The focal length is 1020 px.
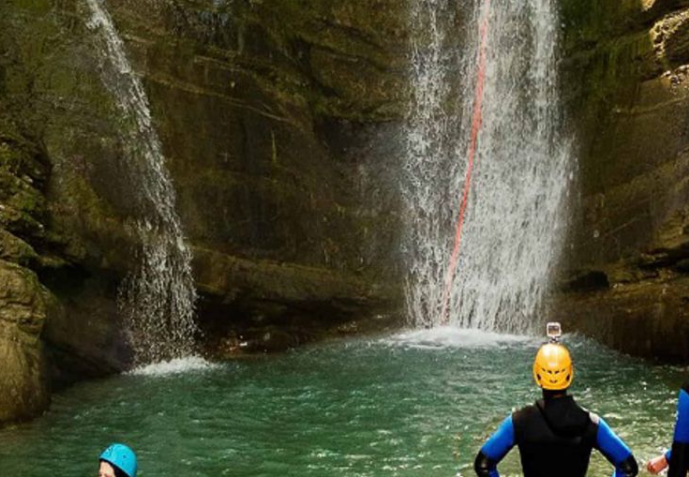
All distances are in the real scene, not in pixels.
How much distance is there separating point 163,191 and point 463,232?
5090 millimetres

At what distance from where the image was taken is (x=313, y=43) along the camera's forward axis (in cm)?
1609

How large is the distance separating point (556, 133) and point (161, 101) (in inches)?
234

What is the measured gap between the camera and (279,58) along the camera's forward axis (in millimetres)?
15495

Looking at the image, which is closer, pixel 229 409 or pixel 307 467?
pixel 307 467

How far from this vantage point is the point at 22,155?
11.6 meters

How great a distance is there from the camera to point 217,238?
550 inches

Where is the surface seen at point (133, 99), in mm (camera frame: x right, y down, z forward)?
(-2828, -1860, 13585)

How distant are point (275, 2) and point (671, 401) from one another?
8.71 meters

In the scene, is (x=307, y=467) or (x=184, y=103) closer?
(x=307, y=467)

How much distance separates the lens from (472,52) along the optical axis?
16.8m

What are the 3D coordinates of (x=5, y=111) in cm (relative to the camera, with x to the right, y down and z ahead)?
(-398, -148, 1189)

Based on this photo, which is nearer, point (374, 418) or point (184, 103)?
point (374, 418)

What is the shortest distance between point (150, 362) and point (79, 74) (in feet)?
12.6

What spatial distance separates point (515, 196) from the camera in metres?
15.8

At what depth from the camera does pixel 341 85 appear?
16244 millimetres

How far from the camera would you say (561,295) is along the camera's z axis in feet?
48.4

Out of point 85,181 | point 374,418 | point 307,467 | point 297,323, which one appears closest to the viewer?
point 307,467

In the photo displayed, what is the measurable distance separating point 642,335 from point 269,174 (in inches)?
219

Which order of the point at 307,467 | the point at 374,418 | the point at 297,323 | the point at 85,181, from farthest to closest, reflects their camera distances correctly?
1. the point at 297,323
2. the point at 85,181
3. the point at 374,418
4. the point at 307,467

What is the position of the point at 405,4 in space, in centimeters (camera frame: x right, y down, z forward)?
(102, -391, 1682)

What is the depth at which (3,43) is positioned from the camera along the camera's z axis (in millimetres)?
12685

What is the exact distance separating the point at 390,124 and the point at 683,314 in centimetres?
605
